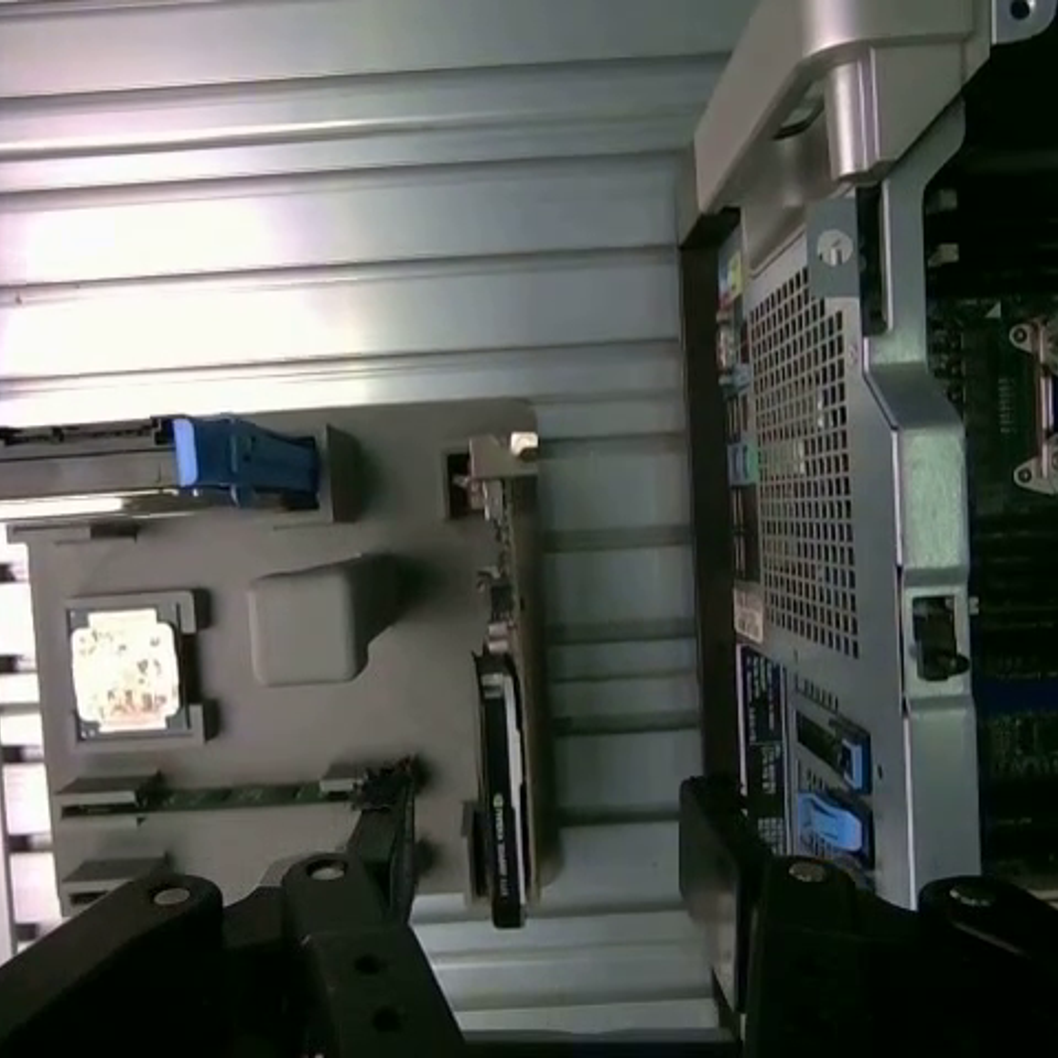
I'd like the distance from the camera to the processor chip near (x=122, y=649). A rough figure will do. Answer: About 36 cm.
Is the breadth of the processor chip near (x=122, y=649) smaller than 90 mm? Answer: yep
